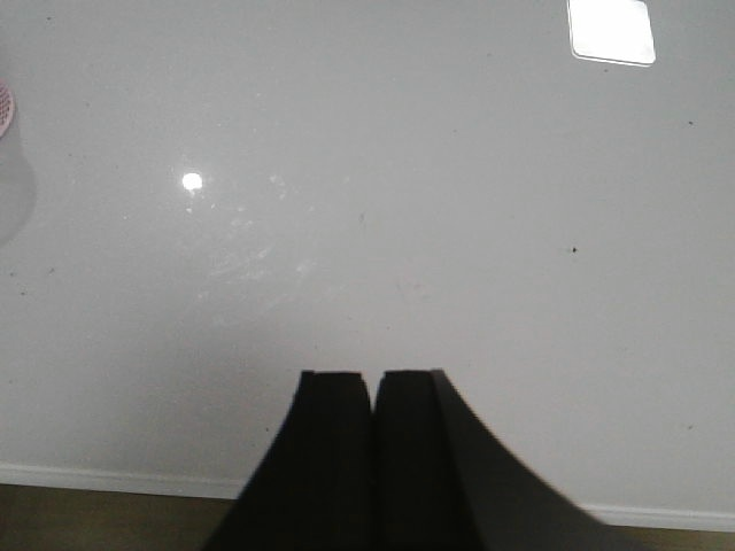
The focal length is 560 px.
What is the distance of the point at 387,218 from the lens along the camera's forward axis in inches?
15.56

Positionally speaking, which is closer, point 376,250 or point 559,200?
point 376,250

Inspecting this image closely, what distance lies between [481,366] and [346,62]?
0.846 feet

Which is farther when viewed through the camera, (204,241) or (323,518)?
(204,241)

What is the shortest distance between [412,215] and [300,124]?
0.360ft

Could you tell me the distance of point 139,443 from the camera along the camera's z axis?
0.32 meters

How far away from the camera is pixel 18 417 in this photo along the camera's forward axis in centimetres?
32.2

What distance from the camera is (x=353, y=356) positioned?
353mm

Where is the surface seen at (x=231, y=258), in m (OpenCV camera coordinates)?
(-0.087, -0.002, 0.373)

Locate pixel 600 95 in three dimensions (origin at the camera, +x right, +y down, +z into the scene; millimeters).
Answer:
(190, -134, 458)

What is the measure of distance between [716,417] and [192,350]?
1.078 feet

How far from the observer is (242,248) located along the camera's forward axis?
1.234 ft

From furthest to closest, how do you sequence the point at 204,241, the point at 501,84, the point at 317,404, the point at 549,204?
the point at 501,84
the point at 549,204
the point at 204,241
the point at 317,404

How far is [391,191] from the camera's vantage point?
0.41 m

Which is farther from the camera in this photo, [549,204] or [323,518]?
[549,204]

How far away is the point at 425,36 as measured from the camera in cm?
46.8

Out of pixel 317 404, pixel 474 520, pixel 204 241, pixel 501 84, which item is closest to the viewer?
pixel 474 520

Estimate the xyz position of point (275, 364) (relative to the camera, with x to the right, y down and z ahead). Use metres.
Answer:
(-0.054, 0.063, 0.347)

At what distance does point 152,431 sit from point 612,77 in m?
0.43

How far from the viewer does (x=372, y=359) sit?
1.159ft

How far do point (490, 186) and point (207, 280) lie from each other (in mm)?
211

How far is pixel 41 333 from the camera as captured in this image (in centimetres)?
34.2

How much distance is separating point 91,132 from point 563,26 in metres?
0.39
